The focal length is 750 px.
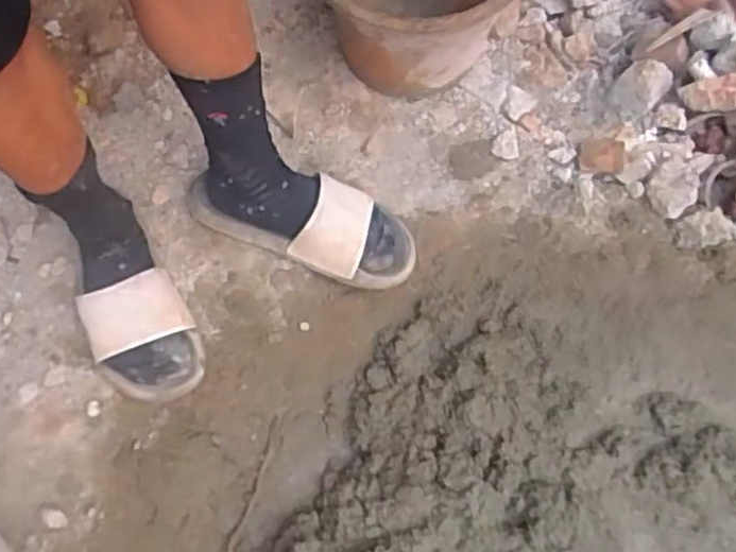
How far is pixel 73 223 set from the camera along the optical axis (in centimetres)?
74.6

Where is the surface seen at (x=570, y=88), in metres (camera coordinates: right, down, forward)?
(0.274, -0.261, 1.041)

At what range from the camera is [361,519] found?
76.4 centimetres

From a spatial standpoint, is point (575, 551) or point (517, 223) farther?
point (517, 223)

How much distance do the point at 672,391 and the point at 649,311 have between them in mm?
87

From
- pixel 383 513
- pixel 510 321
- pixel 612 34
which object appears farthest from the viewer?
pixel 612 34

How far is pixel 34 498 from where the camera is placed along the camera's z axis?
0.743 metres

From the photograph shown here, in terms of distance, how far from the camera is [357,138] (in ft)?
3.194

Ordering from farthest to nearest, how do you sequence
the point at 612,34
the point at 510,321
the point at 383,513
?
the point at 612,34 > the point at 510,321 > the point at 383,513

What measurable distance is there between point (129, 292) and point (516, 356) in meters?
0.421

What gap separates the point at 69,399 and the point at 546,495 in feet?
1.622

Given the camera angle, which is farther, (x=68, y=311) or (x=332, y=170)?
(x=332, y=170)

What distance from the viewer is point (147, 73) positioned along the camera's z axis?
3.187 ft

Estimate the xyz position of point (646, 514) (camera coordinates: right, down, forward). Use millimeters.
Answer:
(272, 231, 835)

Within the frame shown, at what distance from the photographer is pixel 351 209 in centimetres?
85.6

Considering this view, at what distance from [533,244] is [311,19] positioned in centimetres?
44.2

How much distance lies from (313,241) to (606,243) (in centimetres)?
34.8

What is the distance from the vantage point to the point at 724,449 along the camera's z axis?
83.2cm

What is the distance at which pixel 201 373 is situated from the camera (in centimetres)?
80.2

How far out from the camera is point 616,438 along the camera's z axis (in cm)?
84.4

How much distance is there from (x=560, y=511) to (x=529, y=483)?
0.036 metres

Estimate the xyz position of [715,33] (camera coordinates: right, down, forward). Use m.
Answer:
(0.432, -0.310, 0.968)
